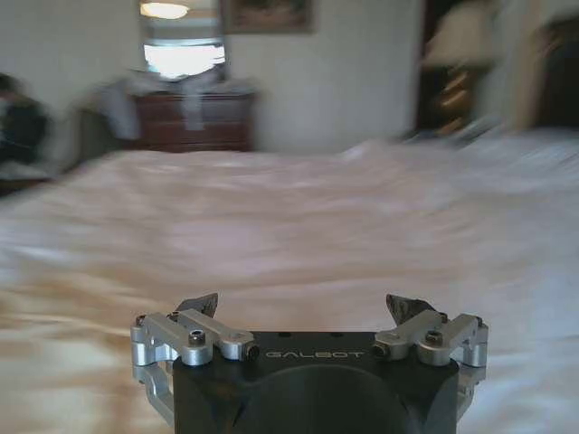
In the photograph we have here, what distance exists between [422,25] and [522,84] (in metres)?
1.621

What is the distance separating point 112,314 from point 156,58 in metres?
3.368

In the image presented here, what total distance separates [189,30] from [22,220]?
9.693 feet

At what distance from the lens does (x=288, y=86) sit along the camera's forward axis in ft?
11.204

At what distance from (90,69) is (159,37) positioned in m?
0.722

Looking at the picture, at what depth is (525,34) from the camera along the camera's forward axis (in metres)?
1.918

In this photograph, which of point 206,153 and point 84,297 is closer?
point 84,297

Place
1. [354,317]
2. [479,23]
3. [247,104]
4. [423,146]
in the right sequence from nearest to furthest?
[354,317] < [423,146] < [479,23] < [247,104]

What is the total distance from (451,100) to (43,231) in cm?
227.7

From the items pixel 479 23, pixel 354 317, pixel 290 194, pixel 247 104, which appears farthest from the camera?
pixel 247 104

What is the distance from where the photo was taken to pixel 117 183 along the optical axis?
1163 millimetres

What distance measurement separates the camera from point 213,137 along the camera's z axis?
3072mm

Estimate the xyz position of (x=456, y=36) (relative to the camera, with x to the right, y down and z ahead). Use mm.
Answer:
(997, -1070, 2041)

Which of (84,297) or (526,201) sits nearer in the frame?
(84,297)

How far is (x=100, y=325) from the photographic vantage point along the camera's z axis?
0.412m

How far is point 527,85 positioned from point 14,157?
3649mm

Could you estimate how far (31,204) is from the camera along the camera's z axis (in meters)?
0.923

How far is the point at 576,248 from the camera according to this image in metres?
0.510

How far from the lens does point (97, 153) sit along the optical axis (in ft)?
10.175

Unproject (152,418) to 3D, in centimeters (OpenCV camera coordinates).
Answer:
(-12.0, 18.0, 31.8)

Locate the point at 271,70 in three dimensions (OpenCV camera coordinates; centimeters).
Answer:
(-12.6, -142.0, 336.0)

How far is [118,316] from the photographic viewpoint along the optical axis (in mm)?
443

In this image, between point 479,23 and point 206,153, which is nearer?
point 206,153
